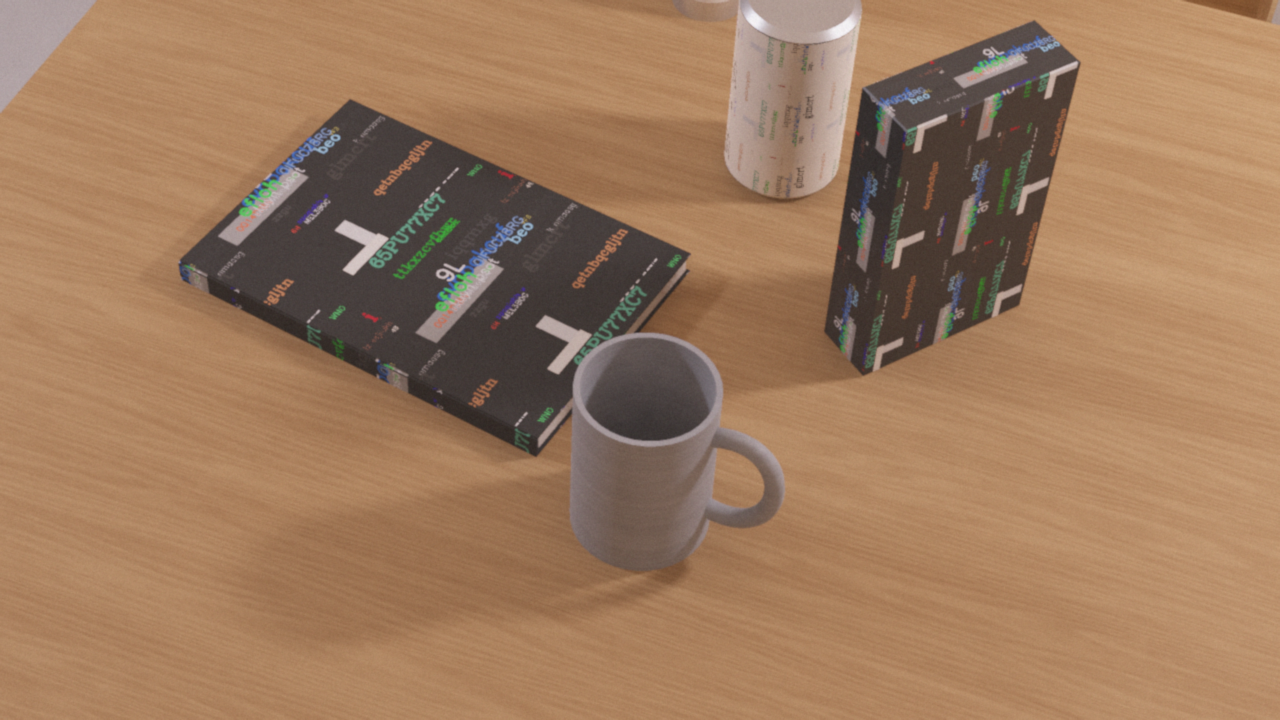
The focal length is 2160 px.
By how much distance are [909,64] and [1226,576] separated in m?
0.399

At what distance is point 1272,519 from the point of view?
3.579 ft

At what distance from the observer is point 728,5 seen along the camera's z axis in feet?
4.351

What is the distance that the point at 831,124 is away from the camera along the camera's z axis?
3.918ft

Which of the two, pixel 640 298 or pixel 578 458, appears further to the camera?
pixel 640 298

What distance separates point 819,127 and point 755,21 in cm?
7.6

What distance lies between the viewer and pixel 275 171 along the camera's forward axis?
1.208 m

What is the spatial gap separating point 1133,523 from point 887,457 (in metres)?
0.127

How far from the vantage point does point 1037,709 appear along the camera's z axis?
3.314ft

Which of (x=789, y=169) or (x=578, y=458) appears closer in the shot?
(x=578, y=458)

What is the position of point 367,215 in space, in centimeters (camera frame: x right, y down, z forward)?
(-15.0, -8.0, 118.8)

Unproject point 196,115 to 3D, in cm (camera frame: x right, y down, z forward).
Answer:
(-25.8, -14.2, 125.7)

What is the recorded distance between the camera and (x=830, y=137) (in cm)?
120.2

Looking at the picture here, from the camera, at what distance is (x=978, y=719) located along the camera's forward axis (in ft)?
3.298

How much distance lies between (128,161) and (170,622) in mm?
322

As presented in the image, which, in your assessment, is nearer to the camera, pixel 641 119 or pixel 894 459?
pixel 894 459

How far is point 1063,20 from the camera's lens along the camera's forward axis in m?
1.347
